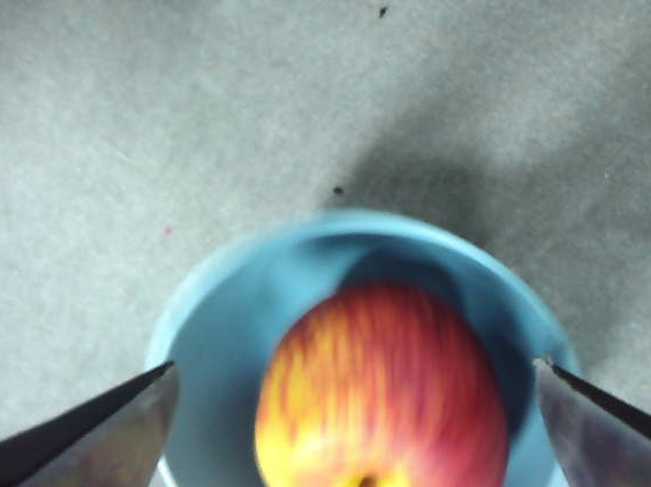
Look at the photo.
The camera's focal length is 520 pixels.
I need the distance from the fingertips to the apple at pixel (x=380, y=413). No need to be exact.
Measured from the fingertips, the apple at pixel (x=380, y=413) is 1 cm away.
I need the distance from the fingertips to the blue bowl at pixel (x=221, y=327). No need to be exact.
Measured from the fingertips, the blue bowl at pixel (x=221, y=327) is 6 cm away.
